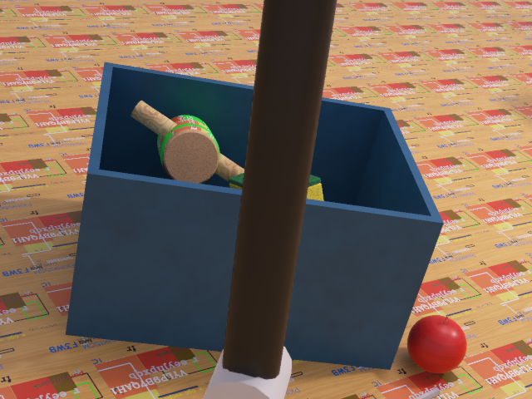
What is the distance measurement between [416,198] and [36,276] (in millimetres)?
483

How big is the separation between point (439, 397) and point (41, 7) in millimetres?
1243

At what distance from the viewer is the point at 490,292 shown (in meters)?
1.36

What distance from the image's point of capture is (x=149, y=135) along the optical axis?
1280 mm

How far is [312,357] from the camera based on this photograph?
1.14m

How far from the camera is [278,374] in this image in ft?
2.53

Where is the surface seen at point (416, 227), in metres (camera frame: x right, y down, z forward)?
(0.171, 0.031, 1.048)

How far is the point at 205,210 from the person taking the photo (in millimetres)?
1012

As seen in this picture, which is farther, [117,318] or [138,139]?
[138,139]

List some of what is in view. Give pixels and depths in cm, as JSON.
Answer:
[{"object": "jar", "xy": [189, 150], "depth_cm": 115.3}]

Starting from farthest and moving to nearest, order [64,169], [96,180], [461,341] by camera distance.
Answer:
[64,169]
[461,341]
[96,180]

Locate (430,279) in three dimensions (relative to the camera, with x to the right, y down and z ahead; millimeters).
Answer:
(240, 117, 1356)

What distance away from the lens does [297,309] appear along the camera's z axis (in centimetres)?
109.4

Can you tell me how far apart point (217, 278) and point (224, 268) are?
15 millimetres

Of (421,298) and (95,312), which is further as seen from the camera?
(421,298)

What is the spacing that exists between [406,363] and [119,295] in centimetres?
37.6

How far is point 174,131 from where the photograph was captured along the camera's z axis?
1163 millimetres

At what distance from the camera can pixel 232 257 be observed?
1.05 m
